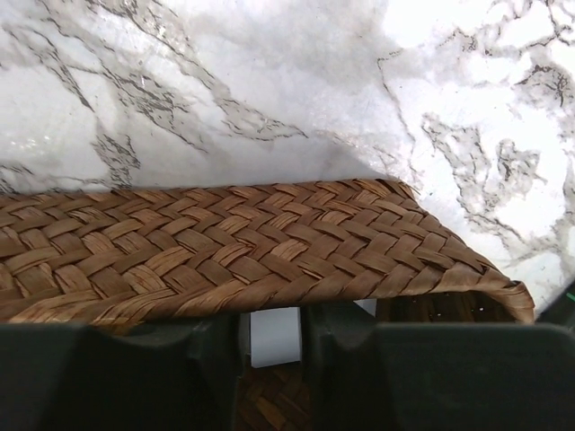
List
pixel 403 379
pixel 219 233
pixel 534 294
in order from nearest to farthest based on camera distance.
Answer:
pixel 403 379 → pixel 219 233 → pixel 534 294

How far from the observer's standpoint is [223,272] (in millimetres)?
95

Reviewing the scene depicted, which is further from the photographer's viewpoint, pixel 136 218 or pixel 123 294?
pixel 136 218

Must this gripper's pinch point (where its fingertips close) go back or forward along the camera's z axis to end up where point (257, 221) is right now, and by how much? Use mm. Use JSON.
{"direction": "back", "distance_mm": 28}

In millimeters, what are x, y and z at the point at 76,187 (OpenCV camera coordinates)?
(-87, -13, 141)

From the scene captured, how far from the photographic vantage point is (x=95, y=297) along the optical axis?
0.086 m

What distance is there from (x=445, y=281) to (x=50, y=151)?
14.6 centimetres

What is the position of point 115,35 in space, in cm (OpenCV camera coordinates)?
(-6.1, -6.5, 12.2)

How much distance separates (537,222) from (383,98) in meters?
0.111

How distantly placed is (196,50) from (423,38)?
87 millimetres

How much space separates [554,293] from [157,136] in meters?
0.231

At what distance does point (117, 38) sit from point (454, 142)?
5.55 inches

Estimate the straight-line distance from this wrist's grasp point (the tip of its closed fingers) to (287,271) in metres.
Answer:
0.055

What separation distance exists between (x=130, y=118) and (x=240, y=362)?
98 mm

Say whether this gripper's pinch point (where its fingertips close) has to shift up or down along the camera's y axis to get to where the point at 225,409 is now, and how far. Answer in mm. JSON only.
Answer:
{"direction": "down", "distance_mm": 25}

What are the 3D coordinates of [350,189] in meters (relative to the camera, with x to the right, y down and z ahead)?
(0.025, -0.013, 0.149)

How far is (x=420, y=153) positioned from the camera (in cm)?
15.6

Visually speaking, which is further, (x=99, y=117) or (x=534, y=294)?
(x=534, y=294)

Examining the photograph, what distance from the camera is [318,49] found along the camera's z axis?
0.133 m

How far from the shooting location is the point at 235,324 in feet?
0.306

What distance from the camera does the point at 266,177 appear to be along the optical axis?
15.1 centimetres

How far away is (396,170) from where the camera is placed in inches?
6.22

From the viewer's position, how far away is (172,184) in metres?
0.146

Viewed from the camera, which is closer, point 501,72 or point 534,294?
point 501,72

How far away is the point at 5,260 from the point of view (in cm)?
9.7

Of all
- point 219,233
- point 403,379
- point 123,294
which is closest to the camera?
point 403,379

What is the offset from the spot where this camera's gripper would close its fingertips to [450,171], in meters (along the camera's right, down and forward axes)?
(0.081, -0.041, 0.013)
